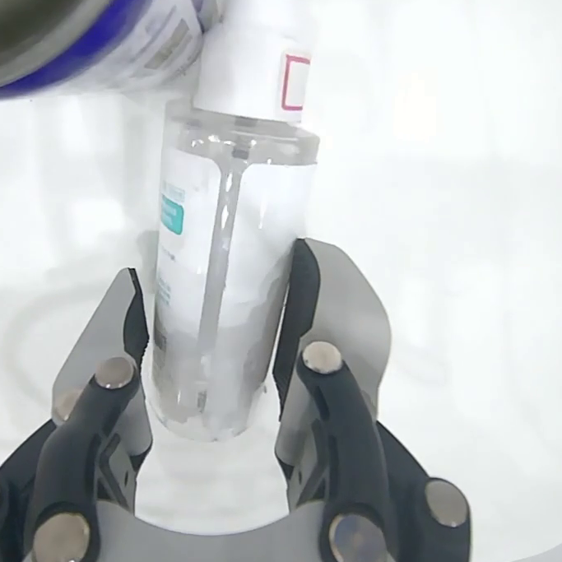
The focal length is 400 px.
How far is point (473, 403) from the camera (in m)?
0.178
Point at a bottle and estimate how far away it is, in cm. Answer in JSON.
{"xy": [238, 155], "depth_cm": 9.4}
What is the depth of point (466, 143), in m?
0.132
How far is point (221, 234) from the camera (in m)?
0.101
